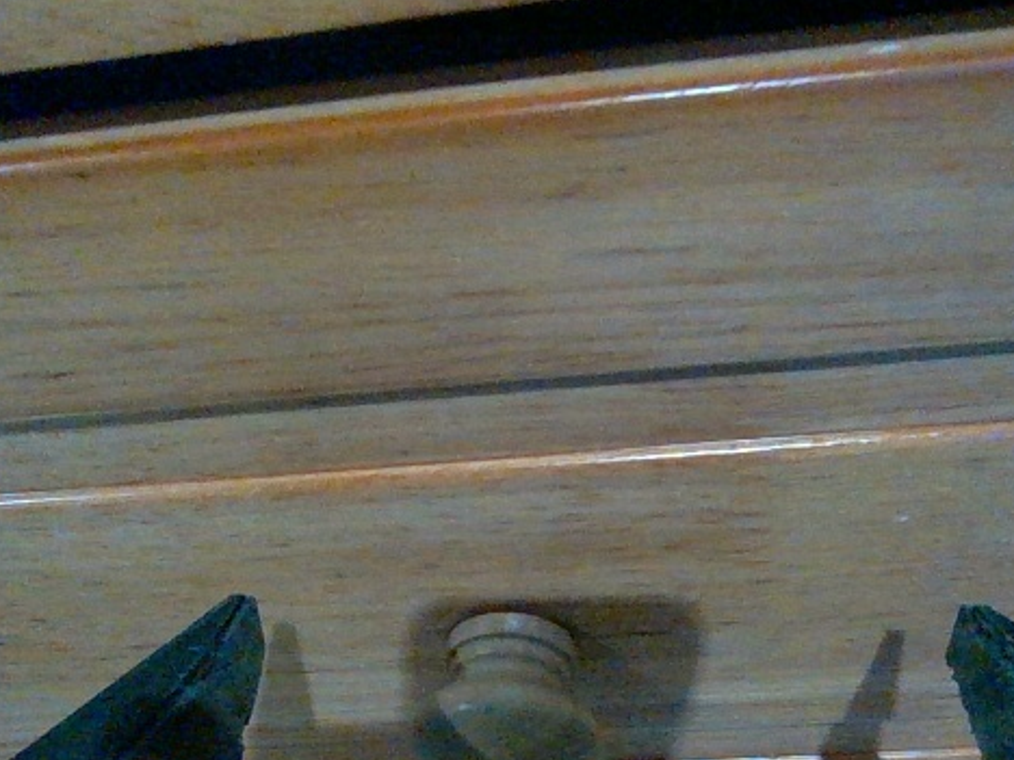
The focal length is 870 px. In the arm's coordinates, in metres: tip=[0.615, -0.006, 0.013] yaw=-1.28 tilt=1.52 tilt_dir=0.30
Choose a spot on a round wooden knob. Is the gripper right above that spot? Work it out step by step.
Round wooden knob: at (508, 704)
Spot straight below the gripper: (601, 633)
Offset right in the picture: about -0.012 m
Offset up in the picture: about -0.002 m
Picture right, in the arm's axes = (cos(yaw), sin(yaw)) = (cos(-1.28), sin(-1.28)) = (0.287, -0.958)
Picture up, in the arm's axes = (-sin(yaw), cos(yaw)) = (0.958, 0.287)
Move = offset right * picture right + offset up * picture up = -0.012 * (0.287, -0.958) + (-0.002) * (0.958, 0.287) = (-0.005, 0.011) m
New position = tip + move = (0.615, -0.006) + (-0.005, 0.011) = (0.610, 0.005) m
Length of the move = sqrt((-0.005)^2 + 0.011^2) = 0.012 m
Lined up (within 0.02 m)? 0.012 < 0.02, so yes
